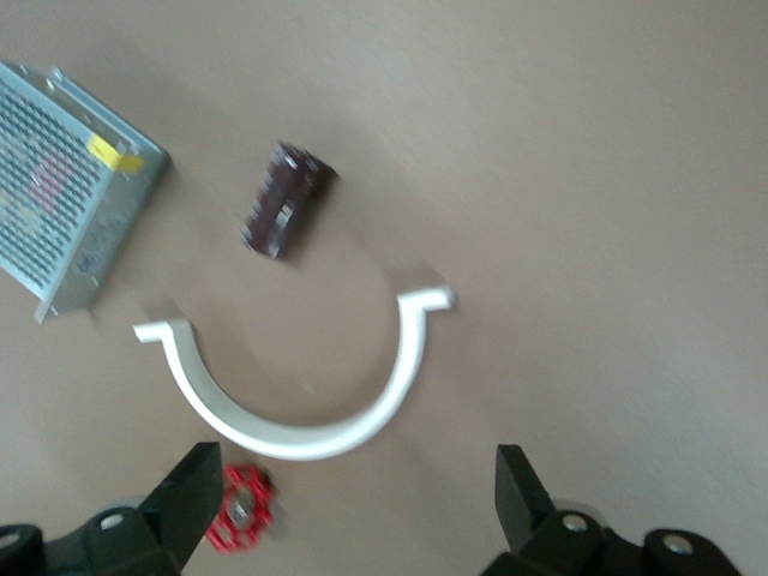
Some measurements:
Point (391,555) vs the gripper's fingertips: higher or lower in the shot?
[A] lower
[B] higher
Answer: A
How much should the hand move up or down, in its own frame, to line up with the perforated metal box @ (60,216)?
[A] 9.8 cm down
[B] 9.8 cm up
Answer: B
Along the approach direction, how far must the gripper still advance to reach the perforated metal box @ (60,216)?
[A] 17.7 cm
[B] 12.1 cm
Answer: B
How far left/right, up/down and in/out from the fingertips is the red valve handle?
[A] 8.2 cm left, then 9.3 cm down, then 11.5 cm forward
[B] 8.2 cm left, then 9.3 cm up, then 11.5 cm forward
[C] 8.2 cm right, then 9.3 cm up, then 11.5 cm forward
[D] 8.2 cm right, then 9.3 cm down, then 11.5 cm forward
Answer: A
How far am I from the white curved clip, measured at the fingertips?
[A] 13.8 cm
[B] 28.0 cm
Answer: A
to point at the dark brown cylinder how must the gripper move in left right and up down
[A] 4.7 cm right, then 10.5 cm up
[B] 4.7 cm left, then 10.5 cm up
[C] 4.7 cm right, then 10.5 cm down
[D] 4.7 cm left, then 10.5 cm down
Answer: B
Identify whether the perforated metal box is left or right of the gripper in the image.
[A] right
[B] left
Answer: B
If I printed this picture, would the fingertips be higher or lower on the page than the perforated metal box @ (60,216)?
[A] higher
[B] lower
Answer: B
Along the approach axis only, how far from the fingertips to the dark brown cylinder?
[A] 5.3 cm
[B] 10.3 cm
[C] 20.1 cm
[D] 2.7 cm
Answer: B
